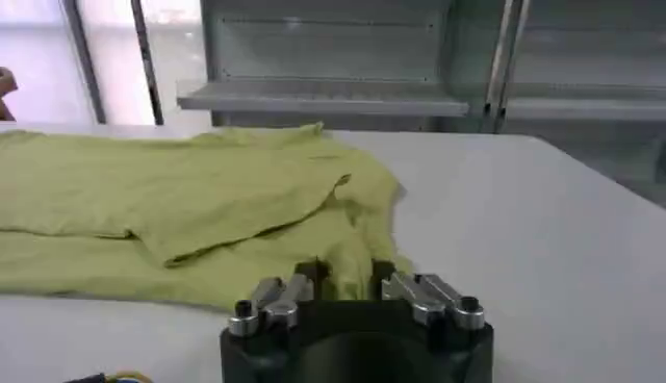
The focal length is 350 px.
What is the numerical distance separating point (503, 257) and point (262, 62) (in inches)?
51.42

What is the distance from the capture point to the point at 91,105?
5.558ft

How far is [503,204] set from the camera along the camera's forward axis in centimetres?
33.0

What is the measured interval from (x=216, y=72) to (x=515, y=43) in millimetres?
1066

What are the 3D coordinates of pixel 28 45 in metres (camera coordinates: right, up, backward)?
(-1.446, 0.715, -1.603)

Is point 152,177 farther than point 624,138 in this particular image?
No

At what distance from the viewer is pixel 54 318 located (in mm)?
192

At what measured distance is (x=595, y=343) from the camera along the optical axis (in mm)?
184

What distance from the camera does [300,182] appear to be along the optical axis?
0.357m

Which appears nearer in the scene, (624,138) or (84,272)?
(84,272)

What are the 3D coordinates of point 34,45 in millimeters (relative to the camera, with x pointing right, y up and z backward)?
(-1416, 715, -1601)

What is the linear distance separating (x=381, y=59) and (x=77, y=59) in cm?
142.6

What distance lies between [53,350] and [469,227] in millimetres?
287

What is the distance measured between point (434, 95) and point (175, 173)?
976mm

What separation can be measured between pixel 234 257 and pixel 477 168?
30.5 cm

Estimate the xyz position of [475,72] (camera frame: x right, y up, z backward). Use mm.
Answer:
(517, 471, -1285)

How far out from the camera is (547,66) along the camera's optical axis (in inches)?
50.36

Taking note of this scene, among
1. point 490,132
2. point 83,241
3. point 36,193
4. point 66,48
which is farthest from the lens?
point 66,48

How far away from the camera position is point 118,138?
0.485 metres

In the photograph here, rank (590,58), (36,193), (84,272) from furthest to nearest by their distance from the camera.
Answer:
(590,58) → (36,193) → (84,272)

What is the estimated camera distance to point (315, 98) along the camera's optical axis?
1092 millimetres

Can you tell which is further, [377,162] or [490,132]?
[490,132]

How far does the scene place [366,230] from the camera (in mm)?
282
